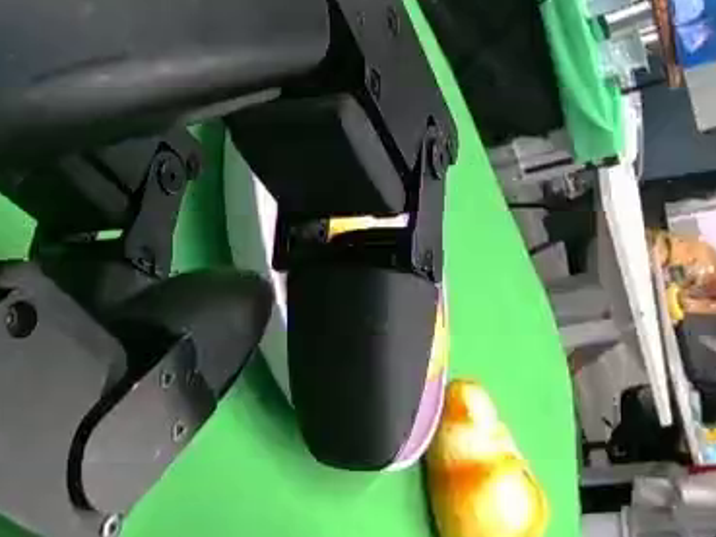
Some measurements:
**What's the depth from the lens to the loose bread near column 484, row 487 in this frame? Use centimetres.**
39cm

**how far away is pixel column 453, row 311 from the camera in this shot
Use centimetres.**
51cm

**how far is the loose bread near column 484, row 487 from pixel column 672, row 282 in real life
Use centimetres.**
279cm

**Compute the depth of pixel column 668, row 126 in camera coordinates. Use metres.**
1.75m

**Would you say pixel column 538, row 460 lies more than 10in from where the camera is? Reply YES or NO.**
YES

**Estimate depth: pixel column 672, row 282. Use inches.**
116in

